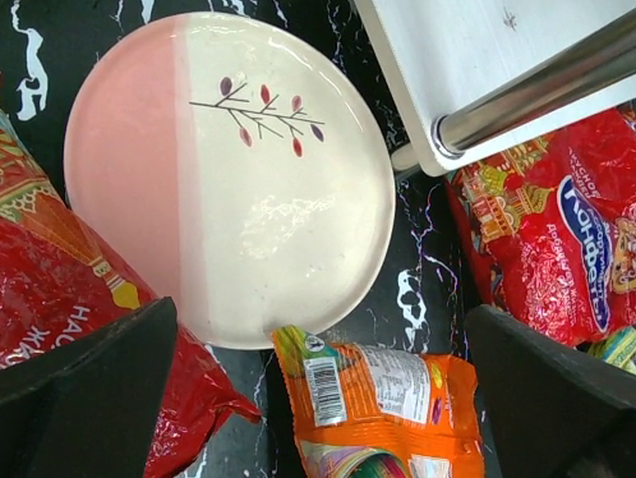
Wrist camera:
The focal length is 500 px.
Q: Exercise: find the lateral displacement from the fingertips to the metal shelf leg at pixel (598, 64).
A: About 12.4 centimeters right.
Q: Tell me whether the jaws would still fall short of the metal shelf leg at pixel (598, 64) once pushed 24 centimeters along their axis. Write 1 for yes and 0 for no.
A: 0
